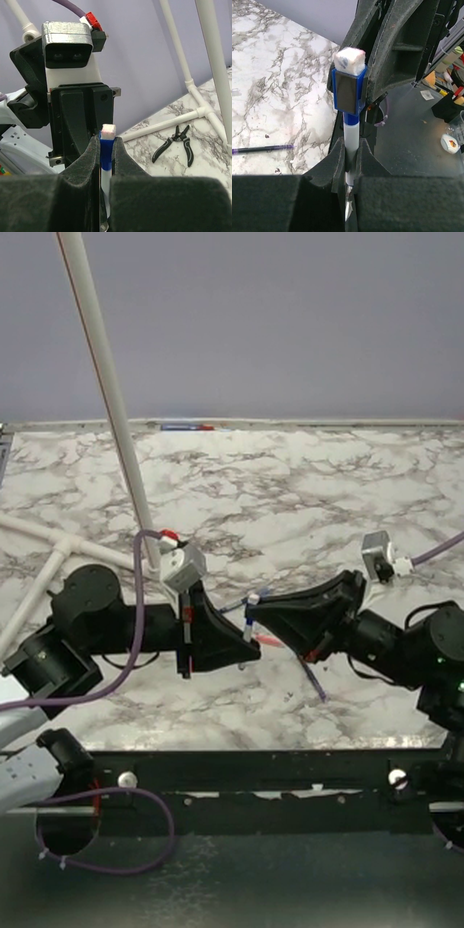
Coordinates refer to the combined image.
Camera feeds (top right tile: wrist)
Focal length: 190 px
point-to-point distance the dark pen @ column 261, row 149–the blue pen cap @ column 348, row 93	36.0 cm
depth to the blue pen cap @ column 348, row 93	8.8 cm
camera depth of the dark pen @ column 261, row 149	39.4 cm
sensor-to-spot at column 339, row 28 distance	71.1 cm
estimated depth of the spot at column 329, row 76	9.1 cm
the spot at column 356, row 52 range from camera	8.2 cm
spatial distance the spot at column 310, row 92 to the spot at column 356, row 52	47.2 cm
